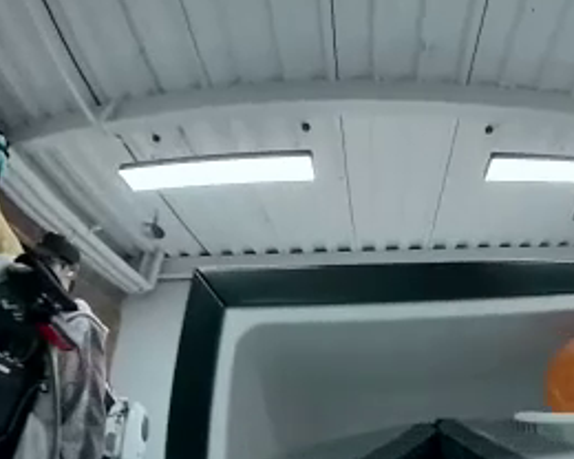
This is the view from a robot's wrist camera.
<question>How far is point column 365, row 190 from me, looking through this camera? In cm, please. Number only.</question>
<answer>254.6</answer>
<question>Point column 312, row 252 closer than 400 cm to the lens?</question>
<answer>Yes.</answer>
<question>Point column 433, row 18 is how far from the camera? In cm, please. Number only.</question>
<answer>139.9</answer>
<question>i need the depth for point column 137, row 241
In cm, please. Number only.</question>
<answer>347.5</answer>
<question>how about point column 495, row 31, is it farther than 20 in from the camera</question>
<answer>Yes.</answer>
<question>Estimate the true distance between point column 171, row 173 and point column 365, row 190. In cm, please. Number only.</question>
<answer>134.9</answer>
